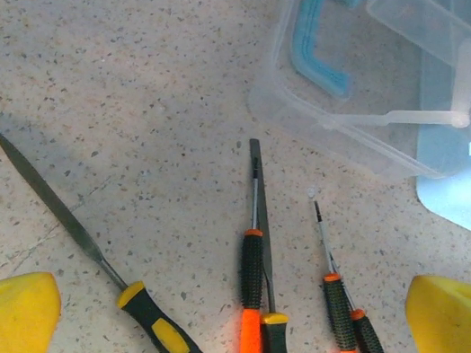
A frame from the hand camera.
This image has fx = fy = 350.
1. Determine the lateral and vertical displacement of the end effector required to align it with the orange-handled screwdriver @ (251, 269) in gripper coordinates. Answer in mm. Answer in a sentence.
Move the gripper 12 millimeters right and 77 millimeters down.
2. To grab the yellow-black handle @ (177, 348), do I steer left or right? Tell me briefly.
Left, judging by the image.
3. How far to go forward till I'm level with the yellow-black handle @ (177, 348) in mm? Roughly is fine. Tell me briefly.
Around 45 millimeters forward.
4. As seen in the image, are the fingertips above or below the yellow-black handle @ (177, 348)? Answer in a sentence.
In the image, the fingertips are above the yellow-black handle @ (177, 348).
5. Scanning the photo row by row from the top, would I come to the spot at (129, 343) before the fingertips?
No.
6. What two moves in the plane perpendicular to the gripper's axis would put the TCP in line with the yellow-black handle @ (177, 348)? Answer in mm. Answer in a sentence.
To center the yellow-black handle @ (177, 348) on the tool axis, the gripper moves 26 millimeters left and 87 millimeters down.
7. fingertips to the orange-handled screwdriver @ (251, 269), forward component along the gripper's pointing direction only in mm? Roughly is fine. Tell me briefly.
90 millimeters ahead.
